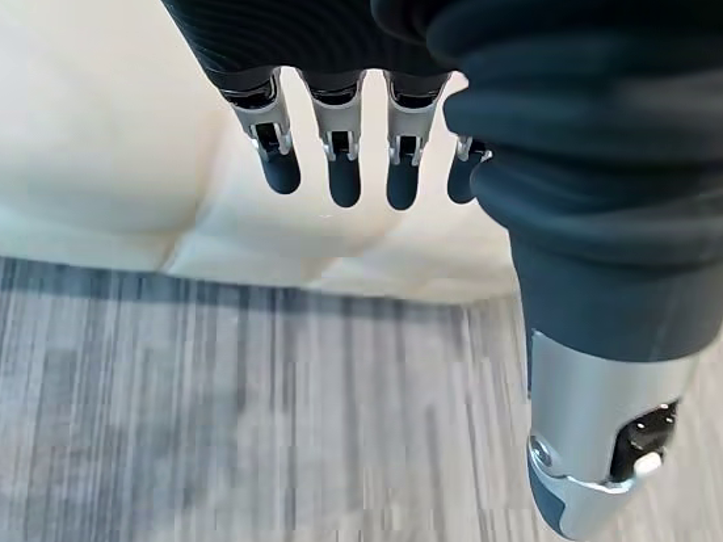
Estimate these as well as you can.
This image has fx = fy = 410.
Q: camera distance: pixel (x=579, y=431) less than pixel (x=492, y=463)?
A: yes
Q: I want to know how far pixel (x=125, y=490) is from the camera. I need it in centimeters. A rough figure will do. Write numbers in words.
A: fifty-three centimetres
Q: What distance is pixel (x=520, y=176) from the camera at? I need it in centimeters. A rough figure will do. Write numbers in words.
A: six centimetres
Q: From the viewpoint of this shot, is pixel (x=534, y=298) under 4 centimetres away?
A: no
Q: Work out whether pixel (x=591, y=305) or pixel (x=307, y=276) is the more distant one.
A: pixel (x=307, y=276)
